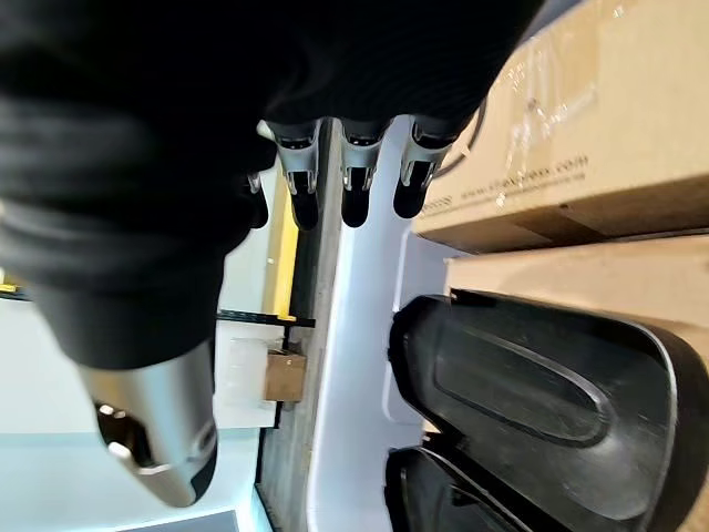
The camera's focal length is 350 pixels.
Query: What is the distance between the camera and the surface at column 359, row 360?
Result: 40 cm
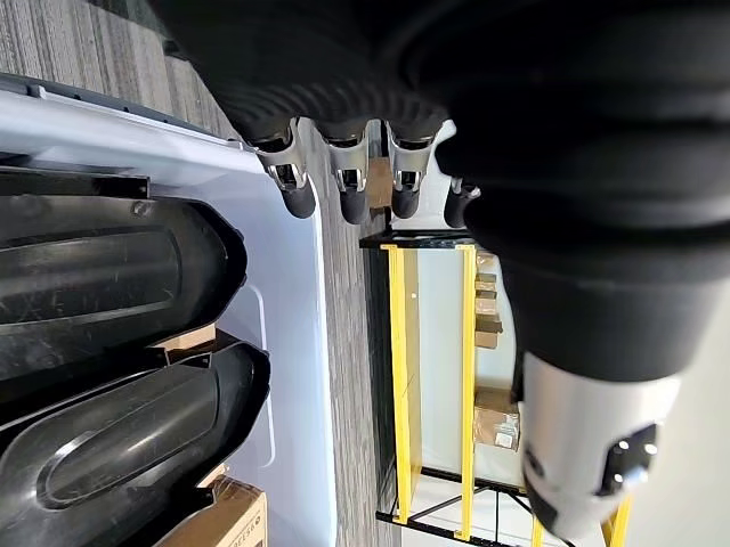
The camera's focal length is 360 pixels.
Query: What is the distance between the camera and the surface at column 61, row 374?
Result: 22 cm
